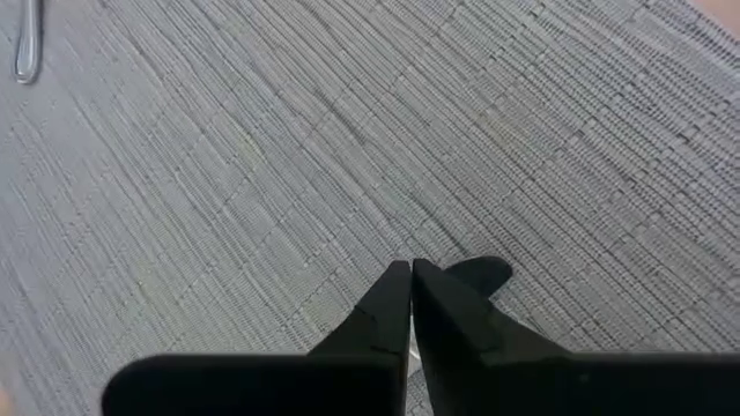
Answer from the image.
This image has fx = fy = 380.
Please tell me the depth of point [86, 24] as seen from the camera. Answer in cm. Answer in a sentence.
The distance between the lens and point [86, 24] is 18.2cm.
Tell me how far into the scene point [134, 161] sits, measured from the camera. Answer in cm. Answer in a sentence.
The picture puts point [134, 161] at a depth of 17.3cm.
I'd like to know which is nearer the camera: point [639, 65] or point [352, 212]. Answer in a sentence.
Of point [639, 65] and point [352, 212], the lower depth value goes to point [639, 65].
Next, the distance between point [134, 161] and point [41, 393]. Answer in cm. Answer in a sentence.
The actual distance between point [134, 161] and point [41, 393] is close to 14.9cm.
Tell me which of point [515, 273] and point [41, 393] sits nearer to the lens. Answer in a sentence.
Measured from the camera, the closer of point [515, 273] and point [41, 393] is point [515, 273].
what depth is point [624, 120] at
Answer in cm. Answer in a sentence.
The camera sees point [624, 120] at a depth of 10.4cm.
